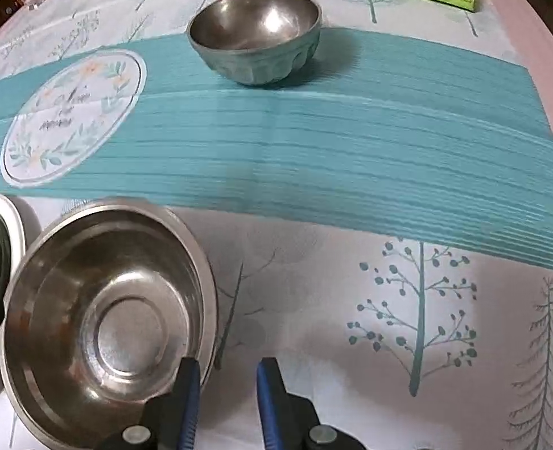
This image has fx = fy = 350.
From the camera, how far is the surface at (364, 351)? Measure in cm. 18.4 cm
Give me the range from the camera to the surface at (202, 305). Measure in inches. 6.2 in
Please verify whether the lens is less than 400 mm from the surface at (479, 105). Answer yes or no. yes
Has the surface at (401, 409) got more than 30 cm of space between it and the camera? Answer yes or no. no
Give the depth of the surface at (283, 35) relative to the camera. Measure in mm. 268 mm
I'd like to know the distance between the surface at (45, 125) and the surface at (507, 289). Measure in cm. 45.5 cm
